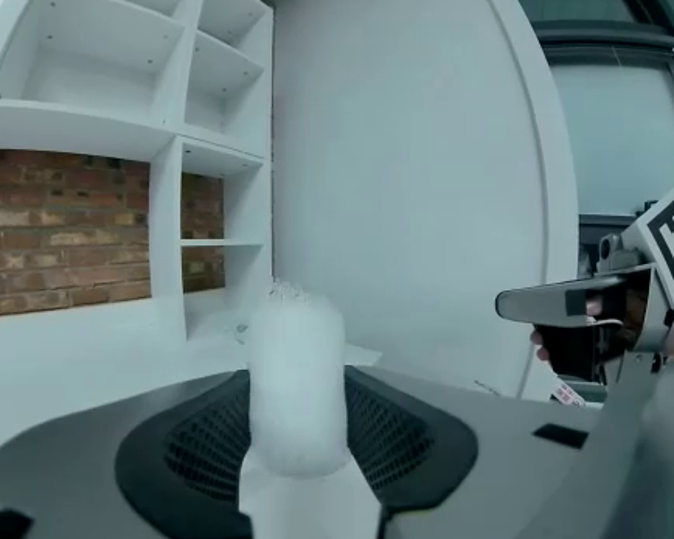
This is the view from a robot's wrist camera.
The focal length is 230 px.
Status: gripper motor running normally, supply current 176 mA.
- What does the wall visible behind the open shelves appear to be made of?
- The wall appears to be made of brick.
- depth of the surface at 316,286
- 976 mm.
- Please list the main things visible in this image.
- White shelving, frosted white cylindrical object, gripper, brick wall, hand-held device
- For this image, is the camera closer to the small frosted white cylinder at pixel 298,385 or not, when compared with the surface at 365,272? Yes or no?
- Yes.
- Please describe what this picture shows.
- The picture shows a wide-angle view from a gripper with a frosted white cylindrical object between its dark jaws, in front of a white surface and white shelving, with another device held by a hand at the right.
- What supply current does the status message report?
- 176 mA
